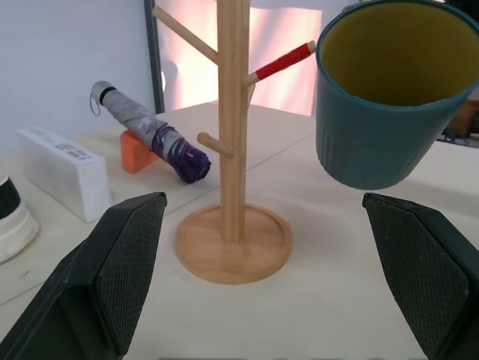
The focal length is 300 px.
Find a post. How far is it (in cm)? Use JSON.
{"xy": [233, 13], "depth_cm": 21.3}
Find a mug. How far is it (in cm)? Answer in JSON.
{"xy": [400, 109], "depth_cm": 13.5}
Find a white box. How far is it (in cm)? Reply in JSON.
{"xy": [60, 166], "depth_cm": 36.8}
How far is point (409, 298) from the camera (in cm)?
7.4
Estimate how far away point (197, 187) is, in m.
0.43
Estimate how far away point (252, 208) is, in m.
0.36
